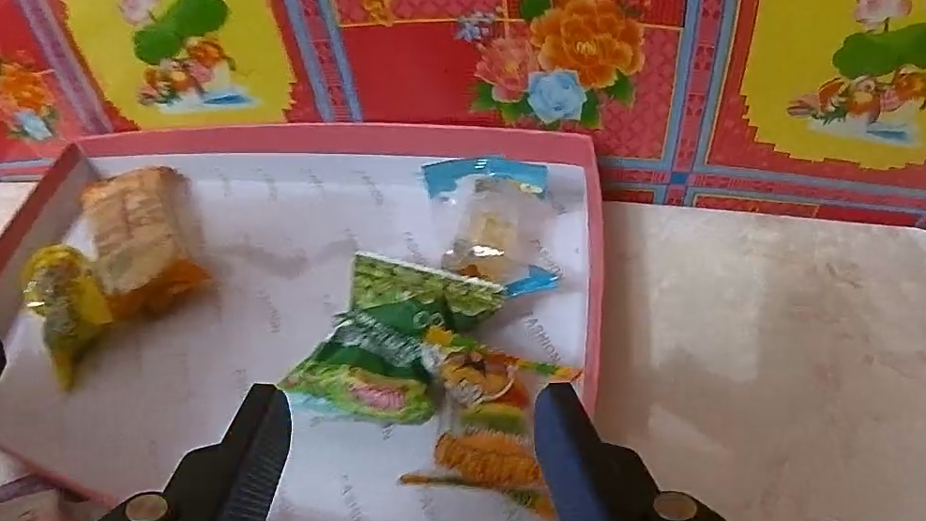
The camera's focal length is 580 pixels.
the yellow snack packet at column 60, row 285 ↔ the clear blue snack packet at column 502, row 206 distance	198 millimeters
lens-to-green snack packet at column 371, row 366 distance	176 millimeters
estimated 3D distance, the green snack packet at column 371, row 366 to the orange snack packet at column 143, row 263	118 millimeters
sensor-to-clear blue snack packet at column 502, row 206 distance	214 millimeters
